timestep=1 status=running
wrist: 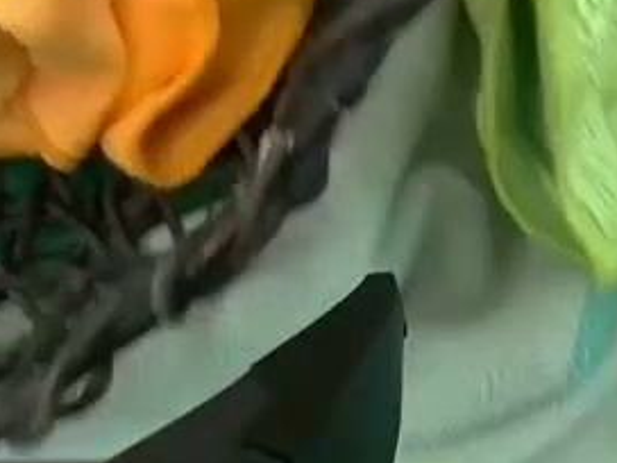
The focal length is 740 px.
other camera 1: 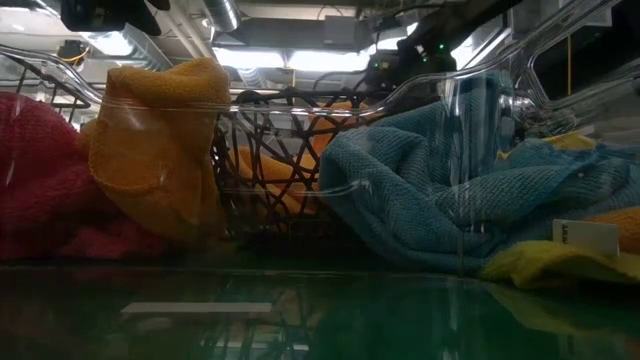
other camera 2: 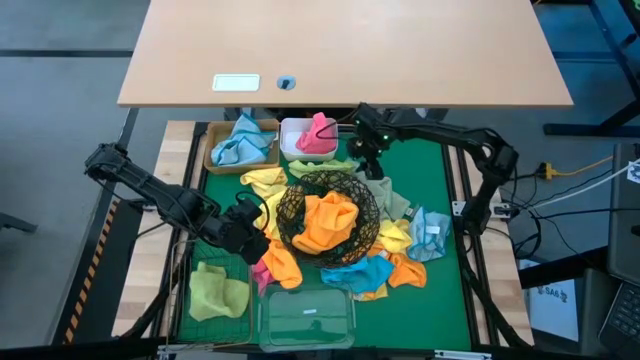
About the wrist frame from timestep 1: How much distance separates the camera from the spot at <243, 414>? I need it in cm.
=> about 6.9 cm
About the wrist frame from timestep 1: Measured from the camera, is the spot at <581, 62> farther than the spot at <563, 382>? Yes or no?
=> no
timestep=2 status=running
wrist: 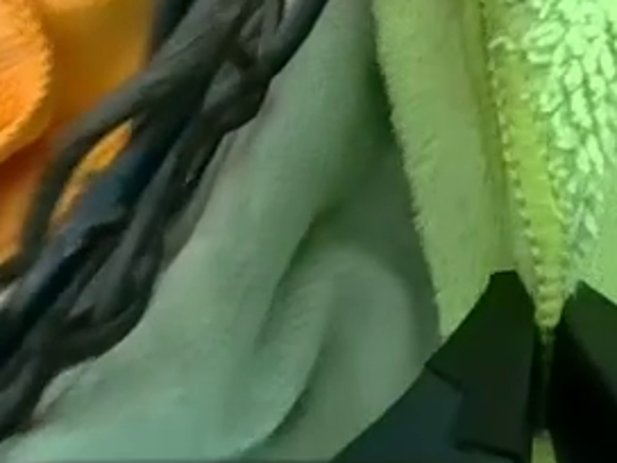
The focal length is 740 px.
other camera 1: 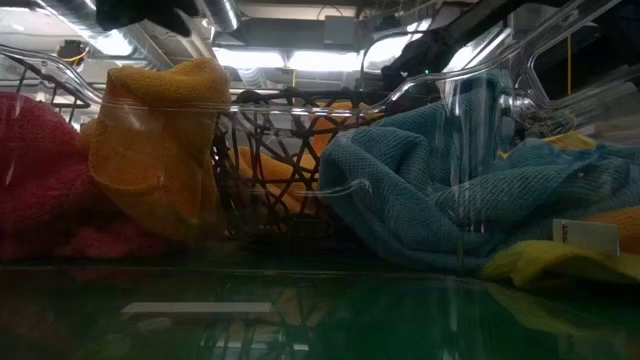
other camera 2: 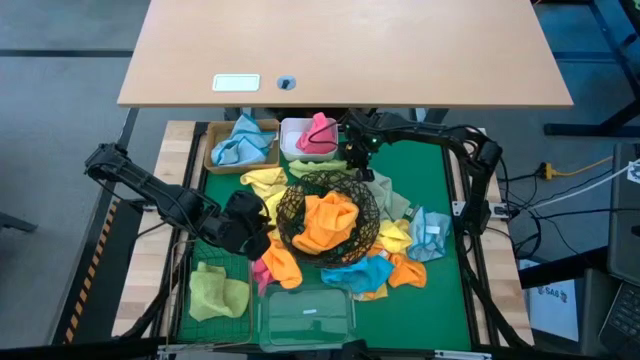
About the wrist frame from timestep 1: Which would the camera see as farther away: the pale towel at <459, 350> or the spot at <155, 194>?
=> the spot at <155, 194>
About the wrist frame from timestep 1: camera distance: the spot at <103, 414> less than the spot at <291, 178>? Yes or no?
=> no
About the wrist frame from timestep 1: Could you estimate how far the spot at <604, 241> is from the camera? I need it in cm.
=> about 13.3 cm
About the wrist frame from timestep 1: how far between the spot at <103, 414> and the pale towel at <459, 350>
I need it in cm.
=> about 7.6 cm
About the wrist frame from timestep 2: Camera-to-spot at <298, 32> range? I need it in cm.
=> about 12.8 cm
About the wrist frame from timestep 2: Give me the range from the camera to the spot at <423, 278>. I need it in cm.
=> about 14.2 cm
